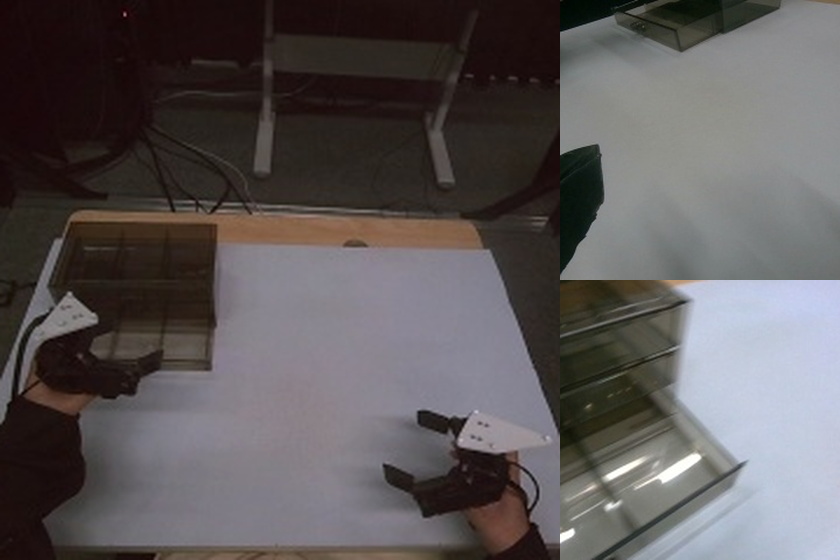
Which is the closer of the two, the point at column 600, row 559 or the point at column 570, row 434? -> The point at column 600, row 559
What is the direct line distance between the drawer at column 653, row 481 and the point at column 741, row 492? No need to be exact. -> Roughly 0.06 metres
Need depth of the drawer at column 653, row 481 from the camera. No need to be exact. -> Roughly 0.23 metres
